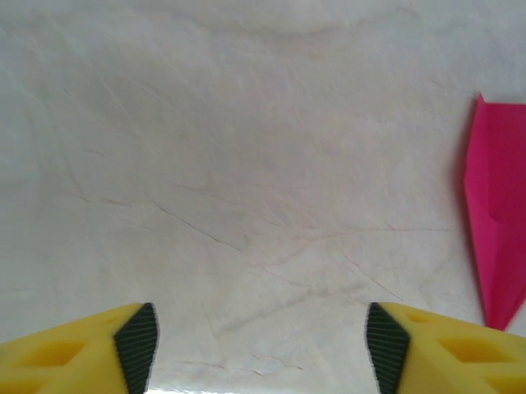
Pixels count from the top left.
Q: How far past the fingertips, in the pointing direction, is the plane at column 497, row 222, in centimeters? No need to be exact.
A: around 16 cm
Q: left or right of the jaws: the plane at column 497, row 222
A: right
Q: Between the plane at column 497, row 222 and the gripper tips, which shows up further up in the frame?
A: the plane at column 497, row 222
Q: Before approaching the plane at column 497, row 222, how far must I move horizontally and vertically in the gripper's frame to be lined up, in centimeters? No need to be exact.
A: 19 cm right and 6 cm down
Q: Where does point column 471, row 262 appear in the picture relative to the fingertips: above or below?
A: above
